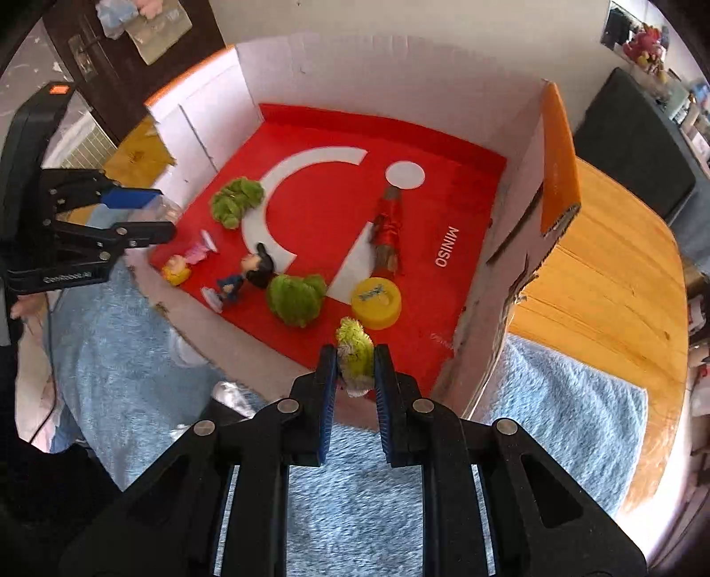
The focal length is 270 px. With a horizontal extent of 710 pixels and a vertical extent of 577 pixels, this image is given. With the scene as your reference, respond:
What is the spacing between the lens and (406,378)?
0.09 metres

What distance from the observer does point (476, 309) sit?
16.2cm

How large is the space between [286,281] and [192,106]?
0.18m

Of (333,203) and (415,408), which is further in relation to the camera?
(333,203)

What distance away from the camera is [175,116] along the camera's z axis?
149 millimetres

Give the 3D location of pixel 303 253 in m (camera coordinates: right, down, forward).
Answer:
(-0.035, -0.027, 0.187)

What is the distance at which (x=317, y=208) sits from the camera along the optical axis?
202mm

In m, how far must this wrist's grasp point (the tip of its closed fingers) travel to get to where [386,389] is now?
0.04

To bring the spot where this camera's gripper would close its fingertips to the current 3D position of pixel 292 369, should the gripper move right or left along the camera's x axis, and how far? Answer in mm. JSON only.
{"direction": "left", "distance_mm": 38}

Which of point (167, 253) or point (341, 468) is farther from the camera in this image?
point (167, 253)

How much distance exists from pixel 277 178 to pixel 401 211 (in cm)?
11.1

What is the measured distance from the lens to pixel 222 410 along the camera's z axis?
0.14m

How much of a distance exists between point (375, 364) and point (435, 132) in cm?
19.4

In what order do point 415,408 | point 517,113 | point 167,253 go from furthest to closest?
point 167,253 > point 517,113 > point 415,408

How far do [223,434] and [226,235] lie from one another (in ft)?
0.55

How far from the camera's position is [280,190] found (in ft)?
0.69

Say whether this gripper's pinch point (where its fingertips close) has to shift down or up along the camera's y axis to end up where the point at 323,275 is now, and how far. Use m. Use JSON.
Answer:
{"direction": "up", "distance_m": 0.048}

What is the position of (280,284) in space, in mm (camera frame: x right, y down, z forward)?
(-42, -4, 151)

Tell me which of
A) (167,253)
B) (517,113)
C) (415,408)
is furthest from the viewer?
(167,253)

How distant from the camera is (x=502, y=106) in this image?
0.14 m

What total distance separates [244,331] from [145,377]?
0.346ft

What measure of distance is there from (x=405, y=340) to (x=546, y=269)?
138 millimetres

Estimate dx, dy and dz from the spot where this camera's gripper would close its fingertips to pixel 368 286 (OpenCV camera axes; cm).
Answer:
(0.8, -4.0, 3.3)

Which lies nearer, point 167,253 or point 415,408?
point 415,408

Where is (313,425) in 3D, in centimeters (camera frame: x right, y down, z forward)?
(-1.2, 3.9, 7.2)

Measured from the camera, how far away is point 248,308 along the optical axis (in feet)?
0.57

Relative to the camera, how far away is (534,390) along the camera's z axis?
140mm
